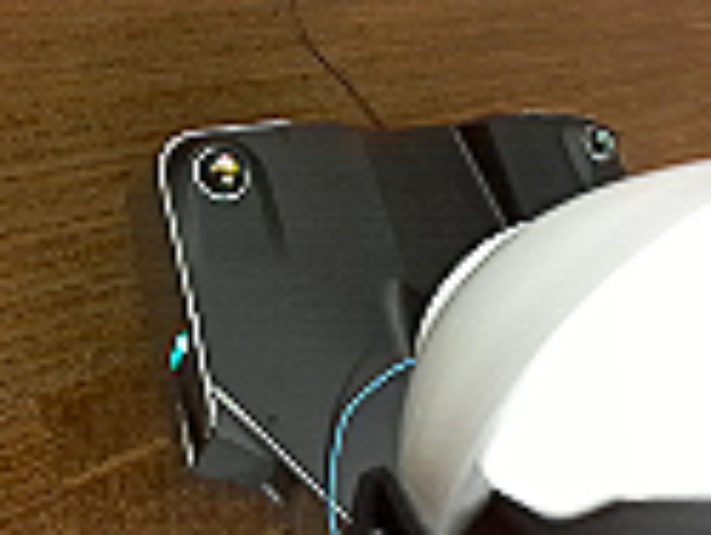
Seen from the camera, of pixel (395, 31) and pixel (554, 258) the further one is pixel (395, 31).
Seen from the camera, of pixel (133, 82) and pixel (639, 71) the further one is pixel (639, 71).
Seen from the camera, of pixel (270, 202) and pixel (19, 48) the further one is pixel (19, 48).
Looking through the camera, pixel (457, 463) is about 16.7 cm away.
A straight line from pixel (270, 202) to pixel (639, 71) would be 124.9 cm long.
A straight line from pixel (457, 463) to pixel (395, 31) would be 100.6 cm long.
